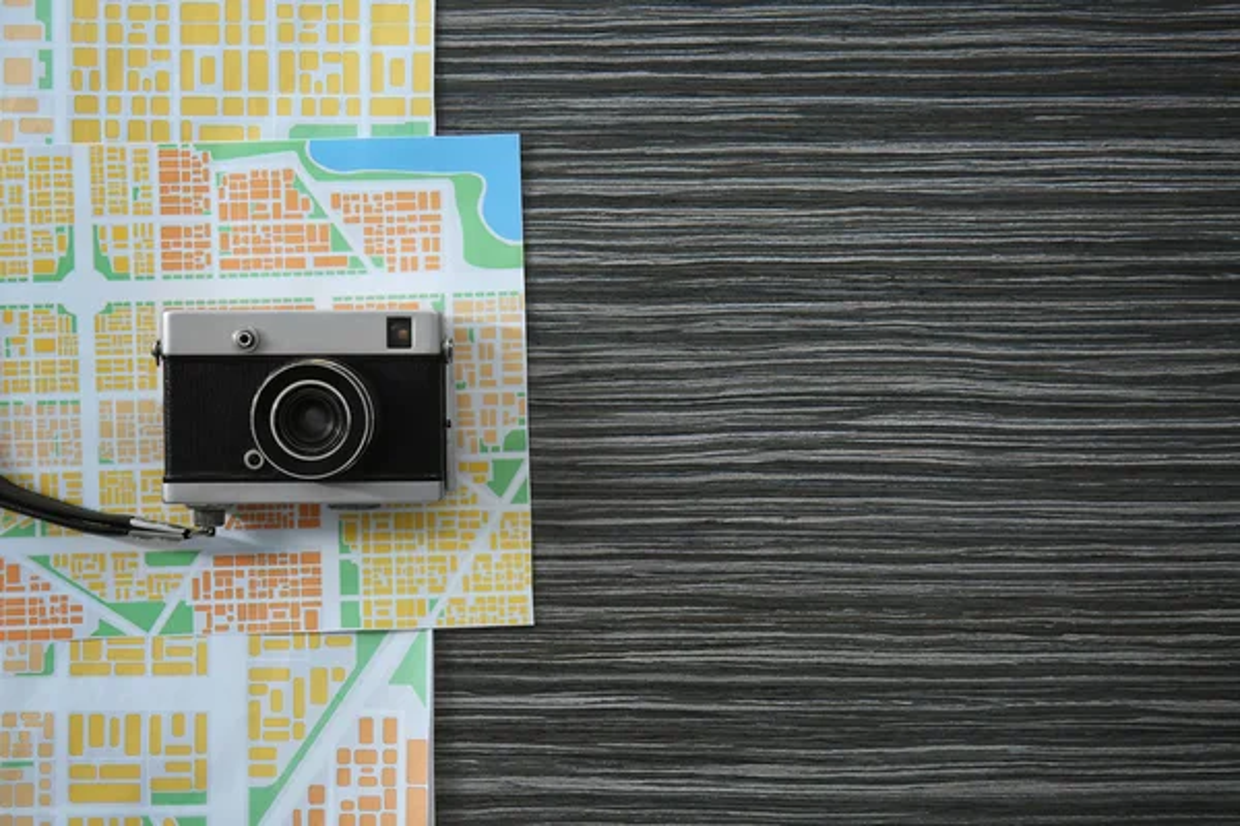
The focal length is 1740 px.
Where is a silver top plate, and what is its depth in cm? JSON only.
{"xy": [296, 333], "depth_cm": 68.8}
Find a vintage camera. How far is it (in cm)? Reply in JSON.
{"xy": [304, 409], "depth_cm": 68.9}
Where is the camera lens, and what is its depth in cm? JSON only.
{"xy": [313, 420], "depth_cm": 69.0}
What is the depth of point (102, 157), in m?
0.713
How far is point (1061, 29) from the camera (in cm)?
72.9
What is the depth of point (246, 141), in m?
0.716
